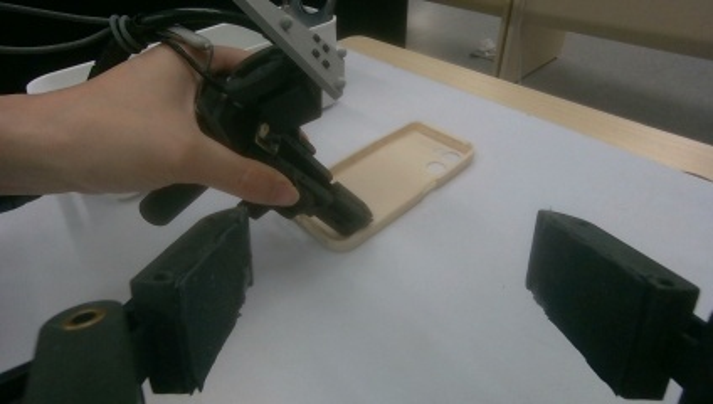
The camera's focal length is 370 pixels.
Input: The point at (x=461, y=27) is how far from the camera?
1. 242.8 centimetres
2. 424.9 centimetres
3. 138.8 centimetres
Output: 1
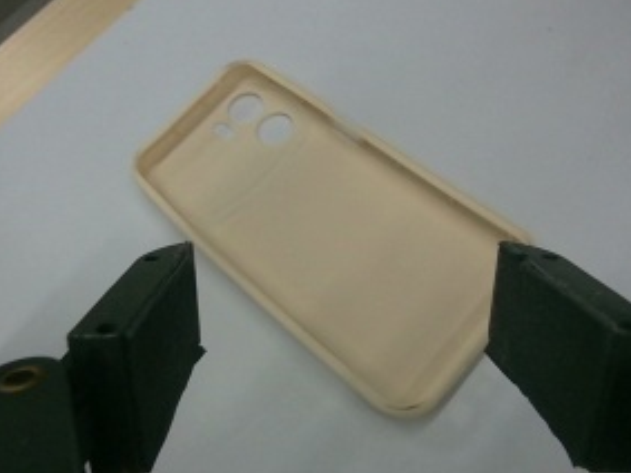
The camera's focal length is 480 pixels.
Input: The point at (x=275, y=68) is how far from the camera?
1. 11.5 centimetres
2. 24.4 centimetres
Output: 2
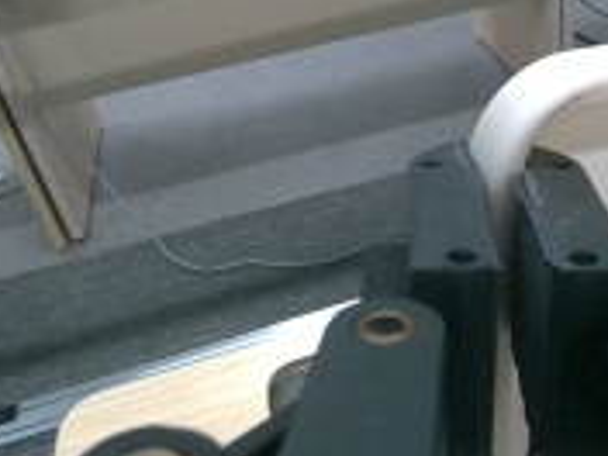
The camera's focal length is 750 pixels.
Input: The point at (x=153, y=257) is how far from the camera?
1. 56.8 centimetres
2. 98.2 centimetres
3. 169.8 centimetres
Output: 3
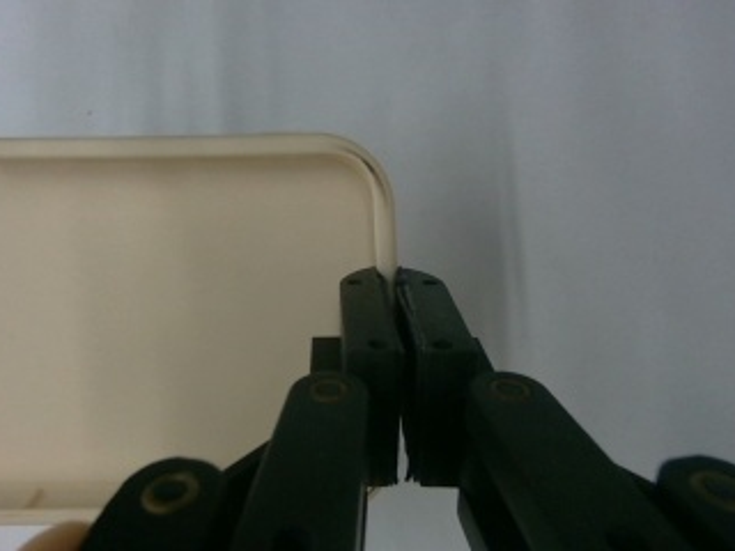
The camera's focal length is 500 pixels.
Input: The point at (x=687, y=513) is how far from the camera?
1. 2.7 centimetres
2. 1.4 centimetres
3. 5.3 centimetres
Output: 3
